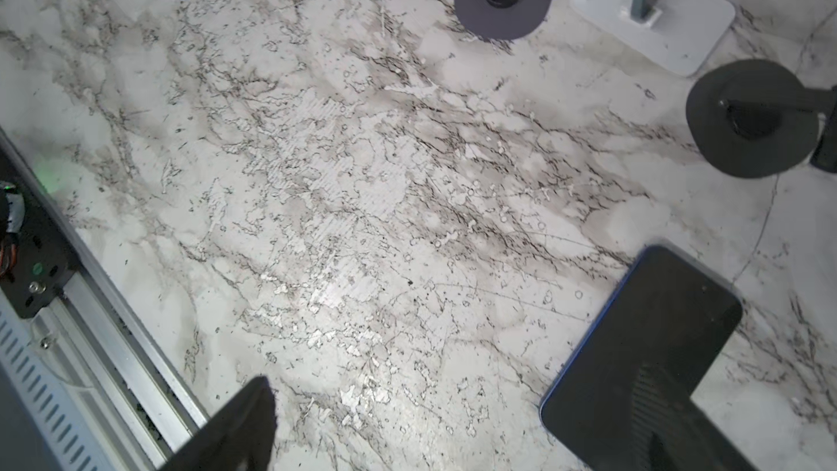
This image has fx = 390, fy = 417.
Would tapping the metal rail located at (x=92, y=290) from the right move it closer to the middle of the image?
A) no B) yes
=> A
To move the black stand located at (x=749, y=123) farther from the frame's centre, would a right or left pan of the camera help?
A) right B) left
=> B
